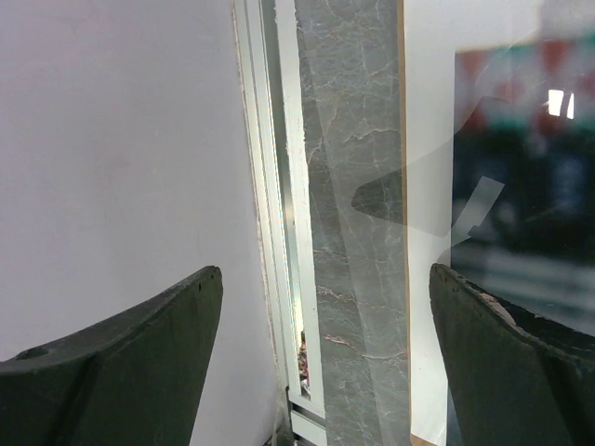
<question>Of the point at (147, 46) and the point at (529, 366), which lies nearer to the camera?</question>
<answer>The point at (529, 366)</answer>
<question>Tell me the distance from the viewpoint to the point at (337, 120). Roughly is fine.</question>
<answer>6 in</answer>
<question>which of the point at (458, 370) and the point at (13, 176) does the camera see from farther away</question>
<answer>The point at (13, 176)</answer>
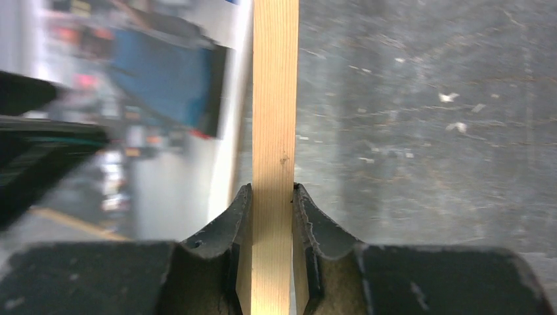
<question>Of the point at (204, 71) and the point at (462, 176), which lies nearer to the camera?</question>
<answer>The point at (462, 176)</answer>
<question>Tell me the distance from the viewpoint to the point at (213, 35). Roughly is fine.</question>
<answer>11 in</answer>
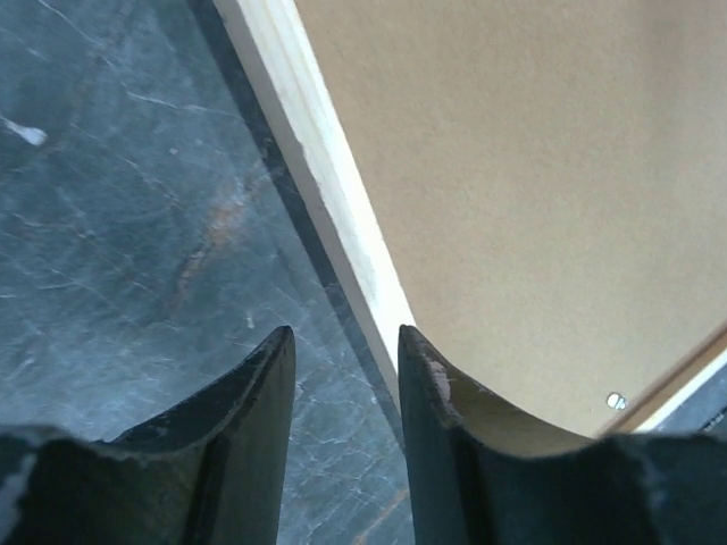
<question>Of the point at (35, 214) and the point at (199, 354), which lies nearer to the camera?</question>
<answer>The point at (35, 214)</answer>
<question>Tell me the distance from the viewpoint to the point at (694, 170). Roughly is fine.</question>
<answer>10 in</answer>
